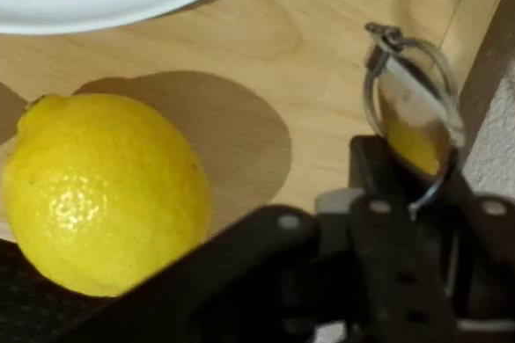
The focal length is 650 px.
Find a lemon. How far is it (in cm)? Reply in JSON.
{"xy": [106, 187], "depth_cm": 20.1}
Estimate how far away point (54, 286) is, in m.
1.004
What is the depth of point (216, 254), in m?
0.109
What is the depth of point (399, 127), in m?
0.156
